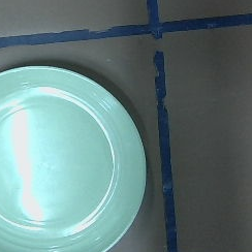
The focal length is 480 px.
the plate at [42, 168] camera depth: 0.480 metres
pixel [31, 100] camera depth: 0.463 metres
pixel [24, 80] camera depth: 0.454 metres
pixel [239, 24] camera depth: 0.464 metres
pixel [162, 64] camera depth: 0.467 metres
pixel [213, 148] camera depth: 0.490 metres
